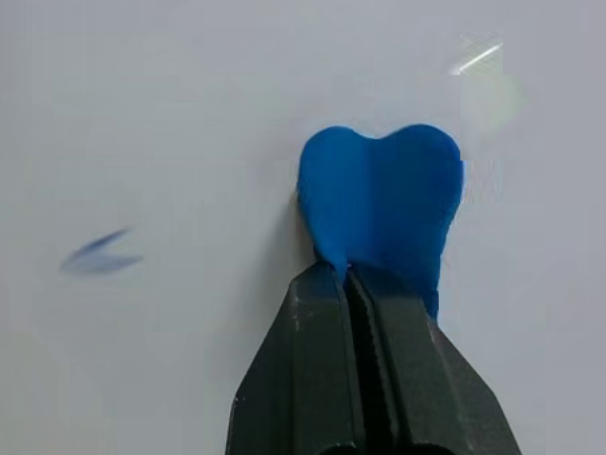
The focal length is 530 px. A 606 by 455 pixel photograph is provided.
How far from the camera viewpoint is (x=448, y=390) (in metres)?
0.065

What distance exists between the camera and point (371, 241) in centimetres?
10.4

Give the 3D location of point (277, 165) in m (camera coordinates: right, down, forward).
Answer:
(-0.006, -0.014, 0.118)

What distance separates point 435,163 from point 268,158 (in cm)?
3.6

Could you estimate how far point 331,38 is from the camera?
5.01 inches

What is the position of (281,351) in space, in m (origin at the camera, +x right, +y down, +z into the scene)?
(-0.003, 0.016, 0.070)

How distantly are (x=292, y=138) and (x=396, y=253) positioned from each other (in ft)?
0.120

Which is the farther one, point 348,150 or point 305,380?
point 348,150

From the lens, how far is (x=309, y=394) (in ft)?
0.206

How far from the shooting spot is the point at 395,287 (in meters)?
0.081

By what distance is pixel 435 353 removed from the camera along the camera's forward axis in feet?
0.227

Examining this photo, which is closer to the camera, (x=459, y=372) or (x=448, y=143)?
(x=459, y=372)

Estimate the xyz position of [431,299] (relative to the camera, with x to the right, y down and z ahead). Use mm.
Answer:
(24, 14, 101)

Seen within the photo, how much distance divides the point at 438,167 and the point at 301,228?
3.1cm

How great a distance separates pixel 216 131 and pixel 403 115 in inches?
1.73

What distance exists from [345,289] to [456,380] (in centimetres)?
2.6

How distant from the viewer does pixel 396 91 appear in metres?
0.127

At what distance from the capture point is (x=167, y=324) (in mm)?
112

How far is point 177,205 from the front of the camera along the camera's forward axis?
0.381ft

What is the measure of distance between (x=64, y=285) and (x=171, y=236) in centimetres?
2.6

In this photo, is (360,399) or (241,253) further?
(241,253)
